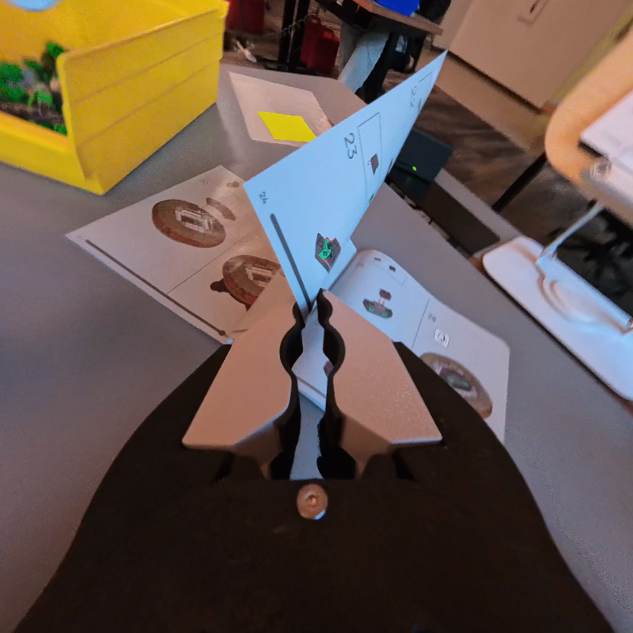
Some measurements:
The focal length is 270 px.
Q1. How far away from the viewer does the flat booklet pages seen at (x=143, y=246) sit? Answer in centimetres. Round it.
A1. 23 cm

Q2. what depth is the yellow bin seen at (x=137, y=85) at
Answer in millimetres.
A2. 234 mm

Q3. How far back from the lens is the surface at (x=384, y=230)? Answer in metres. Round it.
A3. 0.34 m

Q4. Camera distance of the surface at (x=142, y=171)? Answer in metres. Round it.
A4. 0.28 m

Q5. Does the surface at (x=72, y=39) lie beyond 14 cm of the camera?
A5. Yes

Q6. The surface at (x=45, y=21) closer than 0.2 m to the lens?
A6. No

